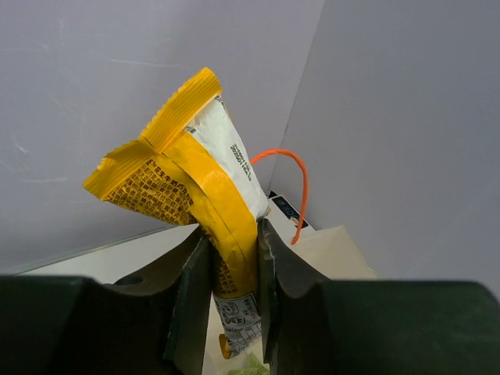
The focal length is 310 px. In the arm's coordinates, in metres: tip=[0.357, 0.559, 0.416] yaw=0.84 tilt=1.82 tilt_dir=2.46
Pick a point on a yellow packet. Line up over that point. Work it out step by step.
Yellow packet: pixel (184, 173)
Spot straight below the gripper: (237, 226)
Gap right in the image ≈ -0.024 m
Gap up in the image ≈ -0.019 m, after correcting for the viewing angle (in raw pixels, the point is above the landing spot)
Image right, in the arm's axes = (cos(yaw), sin(yaw)) = (cos(0.84), sin(0.84)) = (0.667, 0.745)
Image up, in the arm's axes = (-sin(yaw), cos(yaw)) = (-0.745, 0.667)
Move = gap right · image right + gap up · image up = -0.024 · (0.667, 0.745) + (-0.019) · (-0.745, 0.667) = (-0.002, -0.031) m
New position = tip + move = (0.357, 0.559) + (-0.002, -0.031) = (0.355, 0.528) m
Distance to move = √((-0.002)² + (-0.031)²) = 0.031 m
Already lined up (within 0.02 m)? 0.031 ≥ 0.02, so no
